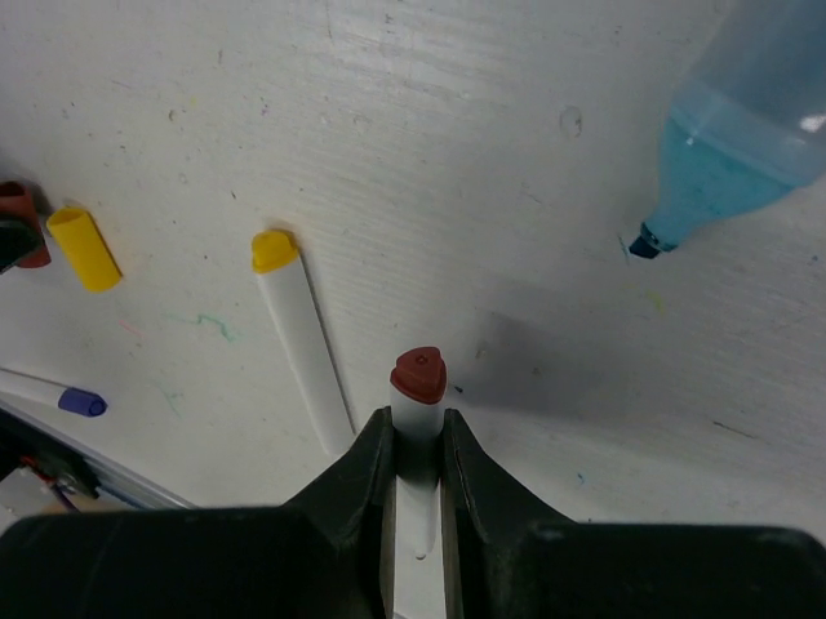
Measured across, the yellow cap located at [72, 228] comes to 14 millimetres.
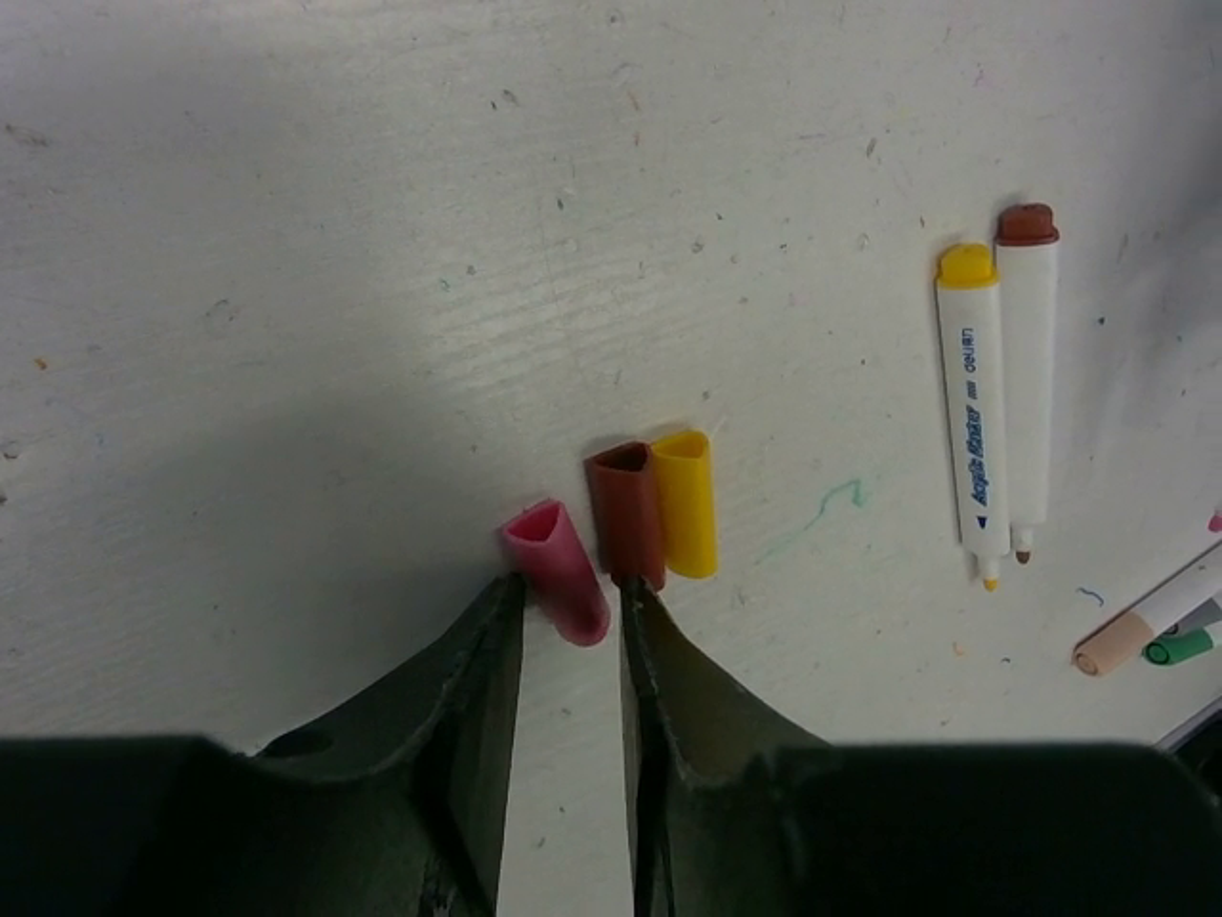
Measured across, the pink cap located at [545, 545] comes to 12 millimetres.
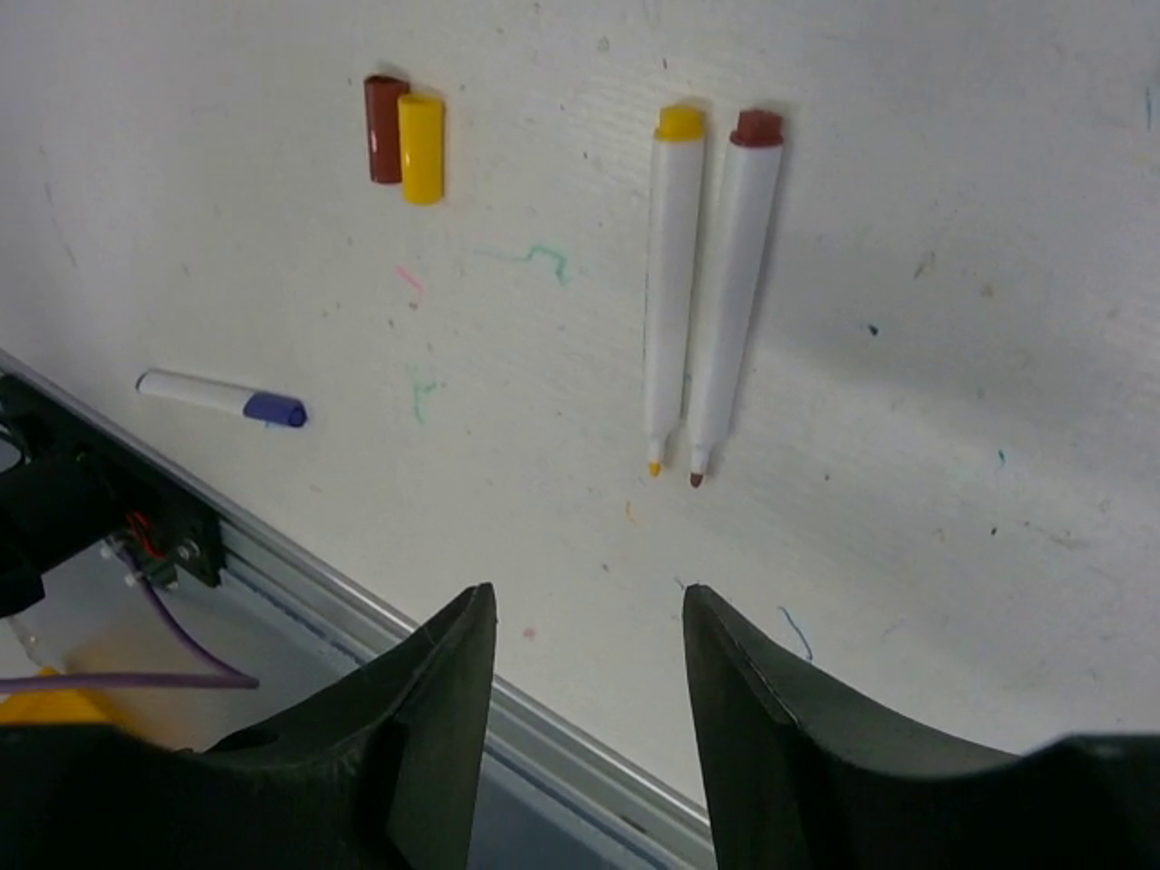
Measured across, the white pen located at [738, 234] comes to 13 millimetres.
